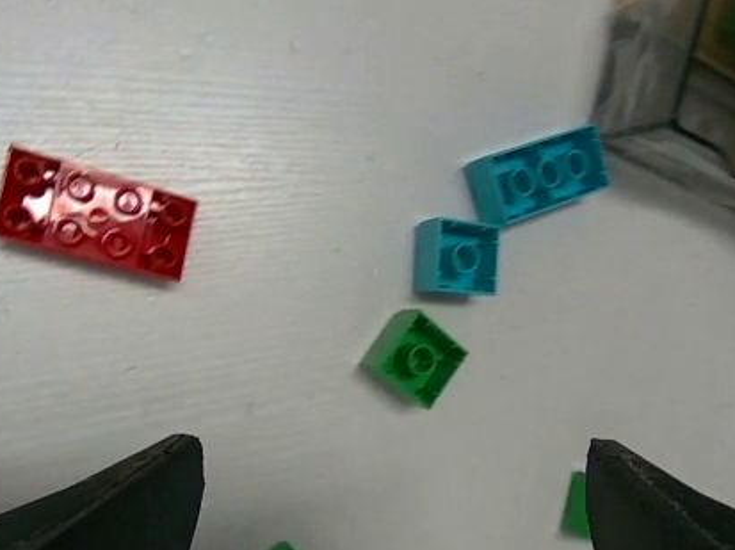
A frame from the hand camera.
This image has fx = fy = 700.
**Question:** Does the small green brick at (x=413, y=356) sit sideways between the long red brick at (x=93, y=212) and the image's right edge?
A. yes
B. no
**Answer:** A

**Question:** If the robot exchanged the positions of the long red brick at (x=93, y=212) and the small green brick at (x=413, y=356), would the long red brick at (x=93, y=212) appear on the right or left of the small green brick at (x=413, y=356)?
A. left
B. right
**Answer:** B

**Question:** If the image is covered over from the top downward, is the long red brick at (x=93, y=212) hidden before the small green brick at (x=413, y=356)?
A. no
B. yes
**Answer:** B

